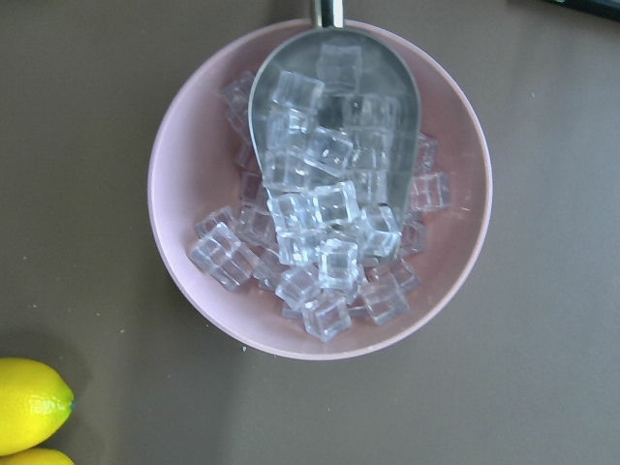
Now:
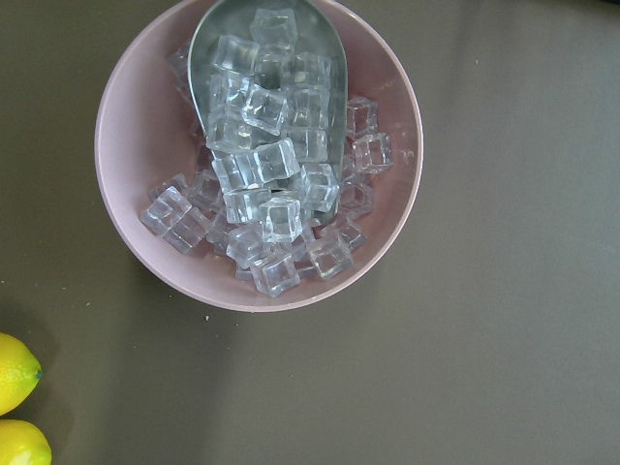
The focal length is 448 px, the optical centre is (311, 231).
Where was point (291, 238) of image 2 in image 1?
[347, 284]
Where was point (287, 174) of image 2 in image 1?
[348, 219]
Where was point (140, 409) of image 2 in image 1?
[173, 441]
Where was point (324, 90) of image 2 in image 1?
[387, 130]
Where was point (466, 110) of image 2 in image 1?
[519, 146]
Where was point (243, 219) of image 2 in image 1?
[297, 261]
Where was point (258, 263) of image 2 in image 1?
[308, 305]
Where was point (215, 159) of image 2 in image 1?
[271, 198]
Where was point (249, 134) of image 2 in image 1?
[306, 172]
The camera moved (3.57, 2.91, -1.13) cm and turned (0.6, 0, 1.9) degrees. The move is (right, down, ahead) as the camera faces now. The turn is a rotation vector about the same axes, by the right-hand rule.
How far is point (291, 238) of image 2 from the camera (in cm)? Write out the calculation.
Match in image 1: (347, 284)
Lens distortion: small
Without the rotation = (347, 284) rotated by (-0.6, 0, -1.9) degrees = (349, 288)
Parallax in x = 349 − 291 = 58 px
Pixels from centre = 349 − 311 = 38 px
Depth = (focal length × move right − pixels from centre × move ahead) / parallax = (448 × 3.57 − 38 × (-1.13)) / 58 = (1599.36 − (-42.94)) / 58 = 1642.3 / 58 = 28.3 cm
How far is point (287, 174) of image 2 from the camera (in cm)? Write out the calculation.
Match in image 1: (348, 219)
Lens distortion: small
Without the rotation = (348, 219) rotated by (-0.6, 0, -1.9) degrees = (348, 222)
Parallax in x = 348 − 287 = 61 px
Pixels from centre = 348 − 311 = 37 px
Depth = (focal length × move right − pixels from centre × move ahead) / parallax = (448 × 3.57 − 37 × (-1.13)) / 61 = (1599.36 − (-41.81)) / 61 = 1641.17 / 61 = 26.9 cm
